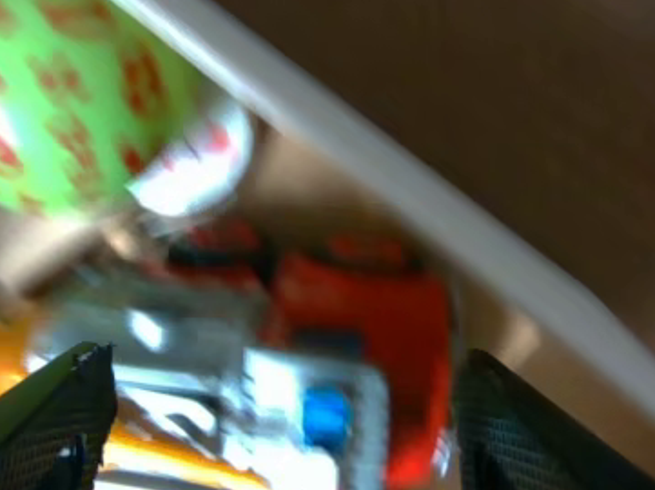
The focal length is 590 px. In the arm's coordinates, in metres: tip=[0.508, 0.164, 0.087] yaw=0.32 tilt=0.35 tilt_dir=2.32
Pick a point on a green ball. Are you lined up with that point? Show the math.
Green ball: pixel (49, 95)
Going straight down, the gripper lands at: (310, 299)
Gap right in the image ≈ -0.051 m
Gap up in the image ≈ 0.049 m
Image right, in the arm's axes = (cos(yaw), sin(yaw)) = (cos(0.32), sin(0.32)) = (0.949, 0.315)
Image up, in the arm's axes = (-sin(yaw), cos(yaw)) = (-0.315, 0.949)
Move = gap right × image right + gap up × image up = -0.051 × (0.949, 0.315) + 0.049 × (-0.315, 0.949) = (-0.064, 0.030) m
New position = tip + move = (0.508, 0.164) + (-0.064, 0.030) = (0.444, 0.194) m
Length of the move = √((-0.064)² + 0.030²) = 0.071 m
Lined up (within 0.02 m)? 0.071 ≥ 0.02, so no
